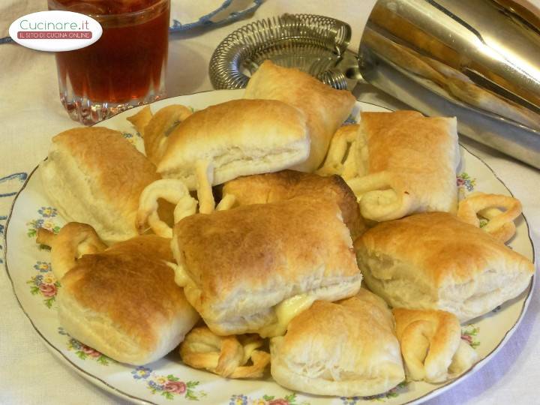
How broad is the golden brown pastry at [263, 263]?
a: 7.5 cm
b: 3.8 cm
a

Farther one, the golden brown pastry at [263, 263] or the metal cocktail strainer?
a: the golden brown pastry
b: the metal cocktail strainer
b

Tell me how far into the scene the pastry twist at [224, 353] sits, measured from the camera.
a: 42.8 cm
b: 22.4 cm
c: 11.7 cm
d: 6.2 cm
a

